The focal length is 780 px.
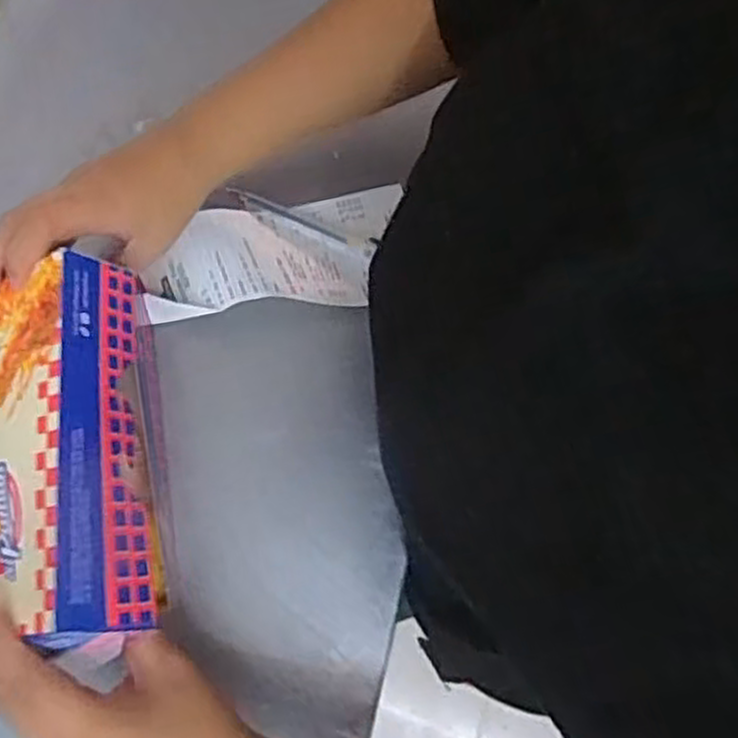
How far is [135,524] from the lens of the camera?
0.379 m

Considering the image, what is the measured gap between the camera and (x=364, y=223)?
52.0 cm

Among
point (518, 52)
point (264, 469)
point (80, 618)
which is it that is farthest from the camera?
point (264, 469)

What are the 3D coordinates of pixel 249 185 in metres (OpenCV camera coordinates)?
(-0.081, -0.123, 0.509)

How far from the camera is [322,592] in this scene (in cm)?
48.9

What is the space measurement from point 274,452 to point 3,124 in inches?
11.40

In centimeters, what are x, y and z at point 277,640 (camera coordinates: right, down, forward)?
(-5.7, 15.0, 48.2)

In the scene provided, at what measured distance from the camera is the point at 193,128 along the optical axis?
420 millimetres

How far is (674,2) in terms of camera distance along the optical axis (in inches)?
14.32

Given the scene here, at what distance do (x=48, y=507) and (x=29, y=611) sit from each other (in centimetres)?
4.4

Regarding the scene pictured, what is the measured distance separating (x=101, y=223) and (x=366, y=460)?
0.214m

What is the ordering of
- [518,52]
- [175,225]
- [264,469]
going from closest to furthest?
[518,52] < [175,225] < [264,469]

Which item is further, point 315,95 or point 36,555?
point 315,95

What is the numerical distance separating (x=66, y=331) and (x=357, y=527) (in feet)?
0.703

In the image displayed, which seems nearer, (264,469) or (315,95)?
(315,95)

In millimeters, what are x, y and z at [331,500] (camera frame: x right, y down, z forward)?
(-26, 75, 496)

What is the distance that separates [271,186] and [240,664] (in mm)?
287

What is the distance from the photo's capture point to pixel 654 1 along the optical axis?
0.365m

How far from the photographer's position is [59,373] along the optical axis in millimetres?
364

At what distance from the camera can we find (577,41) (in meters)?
0.379

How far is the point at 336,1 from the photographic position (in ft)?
1.347

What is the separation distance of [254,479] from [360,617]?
0.096 m

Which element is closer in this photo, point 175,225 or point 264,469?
point 175,225
